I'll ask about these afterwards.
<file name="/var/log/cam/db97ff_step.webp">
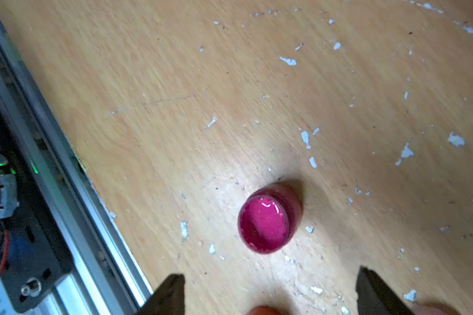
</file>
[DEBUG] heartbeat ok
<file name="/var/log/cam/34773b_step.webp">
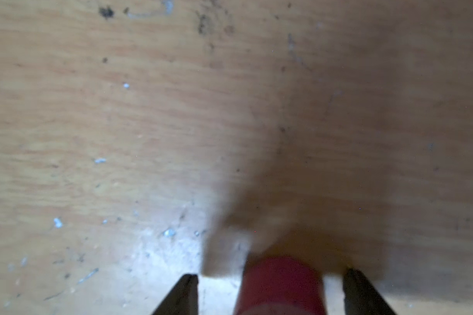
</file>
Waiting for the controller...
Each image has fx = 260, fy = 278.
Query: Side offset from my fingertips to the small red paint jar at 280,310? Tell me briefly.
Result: Maybe 0.4cm right.
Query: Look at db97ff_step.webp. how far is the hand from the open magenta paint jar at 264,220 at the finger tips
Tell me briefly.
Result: Around 4.8cm, I'd say.
